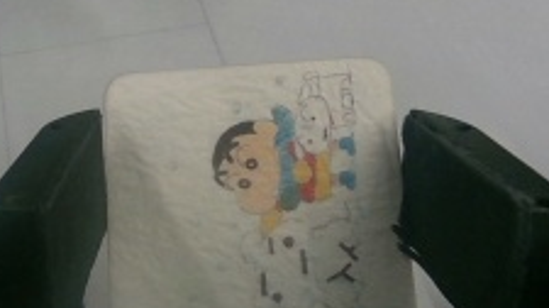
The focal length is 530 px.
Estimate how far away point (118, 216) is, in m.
0.088
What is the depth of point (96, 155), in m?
0.088
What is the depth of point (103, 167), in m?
0.092
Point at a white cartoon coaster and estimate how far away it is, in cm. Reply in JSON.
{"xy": [262, 272], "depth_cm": 8.4}
